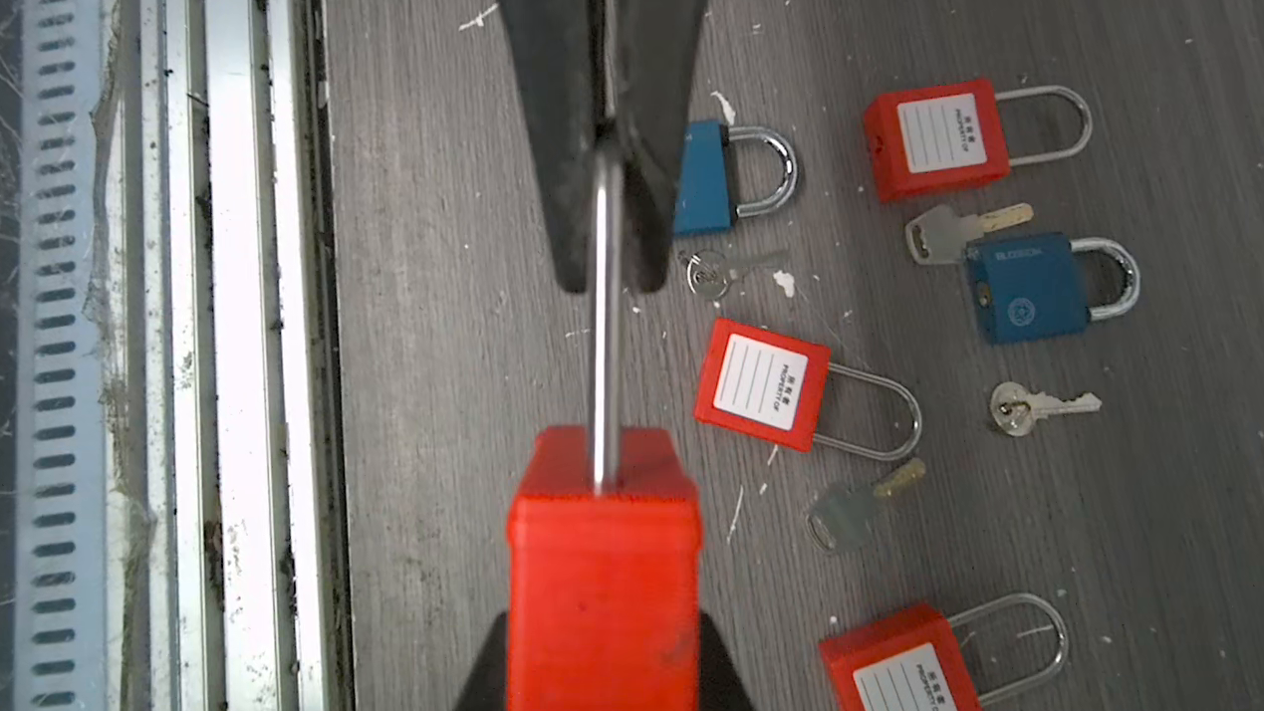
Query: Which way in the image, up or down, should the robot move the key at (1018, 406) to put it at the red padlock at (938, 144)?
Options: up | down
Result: up
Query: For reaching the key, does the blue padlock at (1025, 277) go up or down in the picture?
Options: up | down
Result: down
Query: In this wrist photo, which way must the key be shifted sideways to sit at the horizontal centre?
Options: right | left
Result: left
